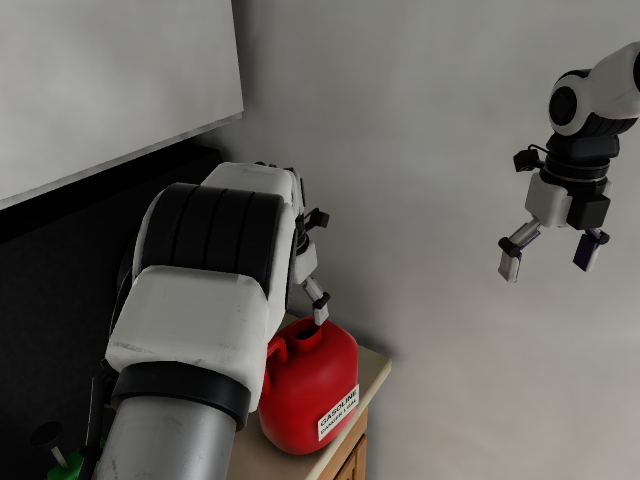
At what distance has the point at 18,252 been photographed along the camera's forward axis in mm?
705

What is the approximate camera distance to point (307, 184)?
0.957 m

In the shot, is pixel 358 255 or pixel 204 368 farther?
pixel 358 255

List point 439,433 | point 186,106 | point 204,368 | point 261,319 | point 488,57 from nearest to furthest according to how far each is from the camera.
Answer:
point 204,368 → point 261,319 → point 488,57 → point 186,106 → point 439,433

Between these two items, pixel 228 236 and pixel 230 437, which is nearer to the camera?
pixel 230 437

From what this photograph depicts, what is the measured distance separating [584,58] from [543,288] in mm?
367

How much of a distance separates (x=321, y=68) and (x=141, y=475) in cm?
74.6

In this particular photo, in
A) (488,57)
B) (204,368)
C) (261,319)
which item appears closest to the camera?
(204,368)

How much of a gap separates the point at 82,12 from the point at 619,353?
37.08 inches

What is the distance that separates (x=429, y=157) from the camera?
2.530 ft

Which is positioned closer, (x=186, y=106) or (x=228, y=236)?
(x=228, y=236)

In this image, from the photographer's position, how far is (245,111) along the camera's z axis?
962mm

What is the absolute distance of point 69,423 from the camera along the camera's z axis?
0.771 m

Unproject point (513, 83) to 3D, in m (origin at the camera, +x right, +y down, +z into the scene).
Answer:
(0.279, -0.225, 0.646)

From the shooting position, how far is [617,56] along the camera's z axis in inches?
15.67

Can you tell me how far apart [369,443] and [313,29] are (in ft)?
3.524

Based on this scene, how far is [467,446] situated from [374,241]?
547mm

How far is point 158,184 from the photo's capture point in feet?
2.936

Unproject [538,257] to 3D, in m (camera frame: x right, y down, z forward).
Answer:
(0.362, 0.029, 0.743)

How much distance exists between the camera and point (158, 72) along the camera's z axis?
2.237 feet

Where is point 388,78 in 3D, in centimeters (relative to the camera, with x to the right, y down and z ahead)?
(11.4, -26.9, 74.8)

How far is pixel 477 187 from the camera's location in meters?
0.747

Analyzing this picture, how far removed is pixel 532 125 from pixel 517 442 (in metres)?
0.678
